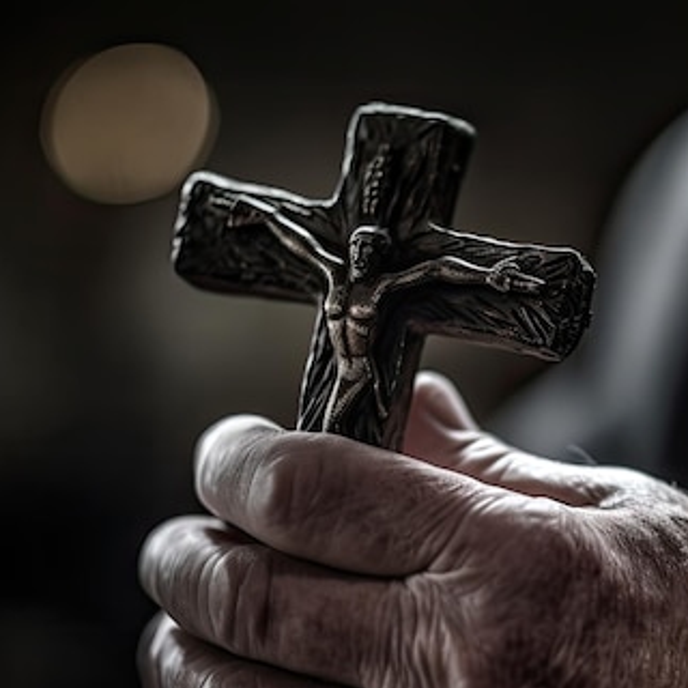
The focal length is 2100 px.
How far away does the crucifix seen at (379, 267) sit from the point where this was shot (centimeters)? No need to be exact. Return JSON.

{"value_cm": 38}

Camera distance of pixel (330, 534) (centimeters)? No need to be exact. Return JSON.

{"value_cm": 35}

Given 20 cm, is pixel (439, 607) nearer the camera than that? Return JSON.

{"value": false}

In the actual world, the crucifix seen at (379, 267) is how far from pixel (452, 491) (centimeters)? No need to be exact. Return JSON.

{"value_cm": 5}

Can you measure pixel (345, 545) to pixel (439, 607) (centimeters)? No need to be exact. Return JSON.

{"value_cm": 2}

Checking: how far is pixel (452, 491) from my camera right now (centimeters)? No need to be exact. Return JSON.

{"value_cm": 35}

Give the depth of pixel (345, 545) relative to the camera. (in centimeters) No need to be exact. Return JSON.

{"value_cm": 35}

